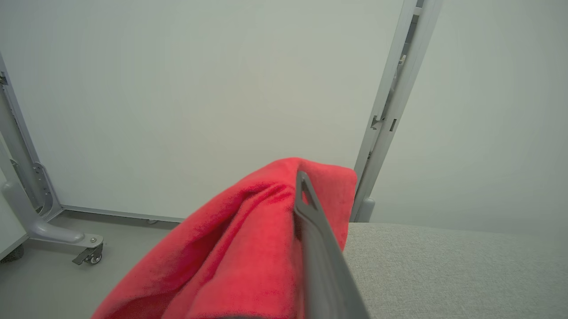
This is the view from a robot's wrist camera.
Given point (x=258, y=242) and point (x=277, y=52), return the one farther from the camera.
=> point (x=277, y=52)
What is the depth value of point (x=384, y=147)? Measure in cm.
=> 61.6cm
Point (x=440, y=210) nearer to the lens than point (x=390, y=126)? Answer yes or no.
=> no
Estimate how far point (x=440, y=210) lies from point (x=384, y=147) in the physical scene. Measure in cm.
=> 32.0cm
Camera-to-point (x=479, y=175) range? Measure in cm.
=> 64.1cm
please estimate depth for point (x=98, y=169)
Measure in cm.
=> 64.1cm
